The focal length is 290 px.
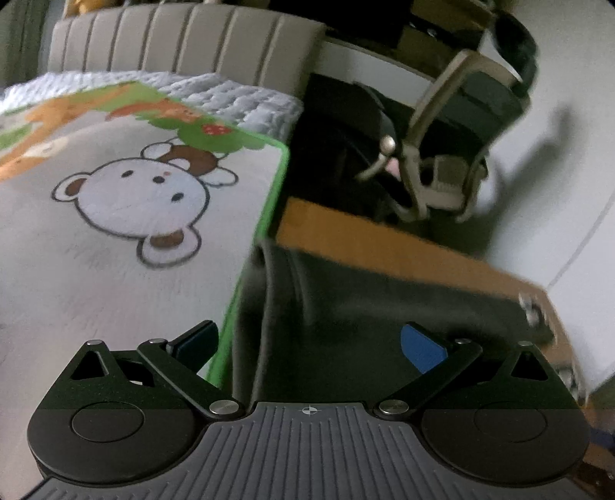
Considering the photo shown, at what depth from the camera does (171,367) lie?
77mm

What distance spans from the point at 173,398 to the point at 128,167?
36.7 centimetres

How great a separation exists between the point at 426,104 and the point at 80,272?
0.795 meters

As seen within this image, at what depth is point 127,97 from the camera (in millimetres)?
530

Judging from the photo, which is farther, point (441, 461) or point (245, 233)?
point (245, 233)

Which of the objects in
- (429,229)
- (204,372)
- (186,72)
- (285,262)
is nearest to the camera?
(204,372)

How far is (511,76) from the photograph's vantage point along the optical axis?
0.527 m

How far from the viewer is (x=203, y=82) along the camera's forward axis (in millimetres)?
816

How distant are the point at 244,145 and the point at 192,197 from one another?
0.197 m

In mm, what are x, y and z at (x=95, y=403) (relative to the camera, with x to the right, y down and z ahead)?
(-53, 37, 50)

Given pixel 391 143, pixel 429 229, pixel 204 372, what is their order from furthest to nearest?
pixel 429 229 → pixel 391 143 → pixel 204 372

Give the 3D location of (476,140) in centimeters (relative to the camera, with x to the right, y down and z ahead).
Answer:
(58.9, -40.1, 82.8)

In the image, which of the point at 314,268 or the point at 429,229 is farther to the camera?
the point at 429,229

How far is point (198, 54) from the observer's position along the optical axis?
0.885 metres

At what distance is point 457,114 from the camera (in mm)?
692

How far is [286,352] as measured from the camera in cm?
19.6

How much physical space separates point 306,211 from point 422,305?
7.46 inches

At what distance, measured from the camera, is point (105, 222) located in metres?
0.234

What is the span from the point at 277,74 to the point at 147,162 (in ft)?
2.749

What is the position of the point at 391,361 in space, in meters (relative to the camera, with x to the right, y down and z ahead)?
(0.066, 0.086, 0.214)

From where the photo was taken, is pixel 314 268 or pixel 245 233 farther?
pixel 245 233

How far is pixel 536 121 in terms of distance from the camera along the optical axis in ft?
2.694

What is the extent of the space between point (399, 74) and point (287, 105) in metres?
0.538
